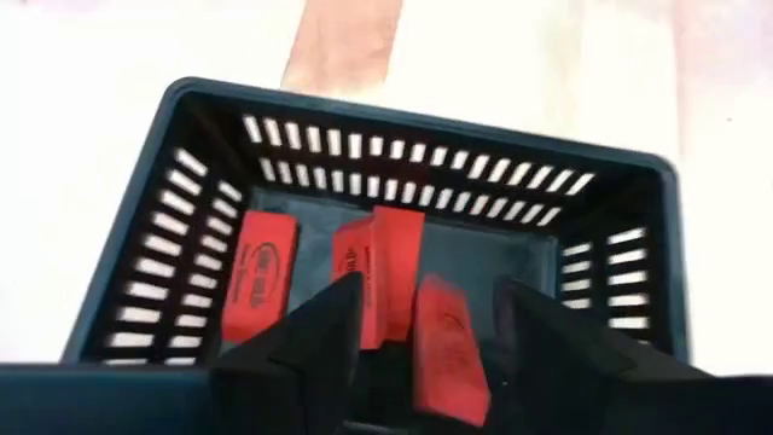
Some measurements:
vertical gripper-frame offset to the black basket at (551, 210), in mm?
up by 8
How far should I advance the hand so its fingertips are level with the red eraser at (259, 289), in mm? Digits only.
31
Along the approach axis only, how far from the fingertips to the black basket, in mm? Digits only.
45
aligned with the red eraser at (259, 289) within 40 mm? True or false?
False
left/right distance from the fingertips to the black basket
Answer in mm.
right by 51
